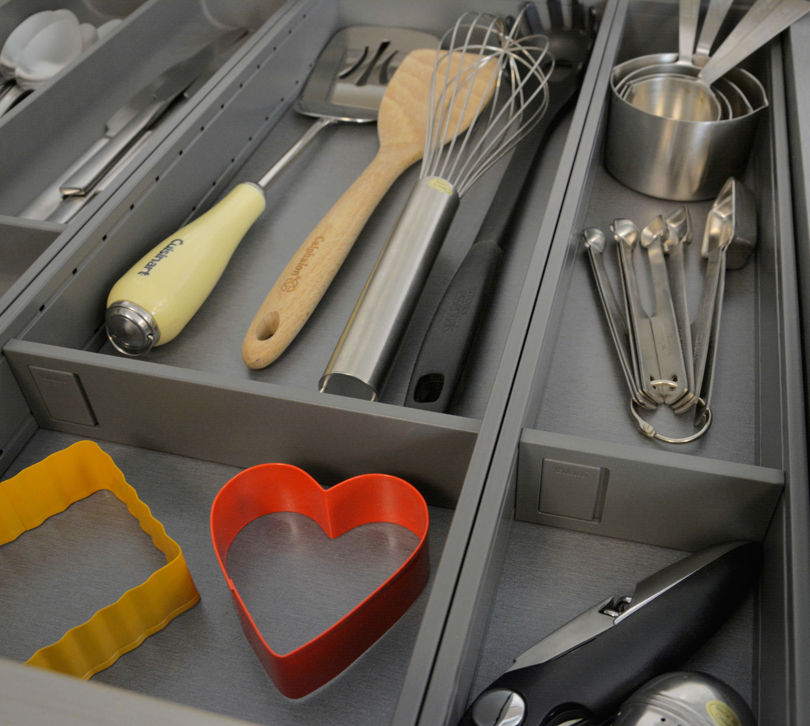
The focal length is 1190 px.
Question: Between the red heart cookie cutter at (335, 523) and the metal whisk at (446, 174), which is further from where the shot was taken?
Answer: the metal whisk

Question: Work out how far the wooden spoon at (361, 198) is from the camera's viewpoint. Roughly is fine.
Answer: 65 centimetres

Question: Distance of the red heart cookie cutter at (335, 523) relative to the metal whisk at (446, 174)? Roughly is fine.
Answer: 26 centimetres

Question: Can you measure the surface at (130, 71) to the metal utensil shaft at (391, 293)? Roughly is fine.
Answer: 29 centimetres

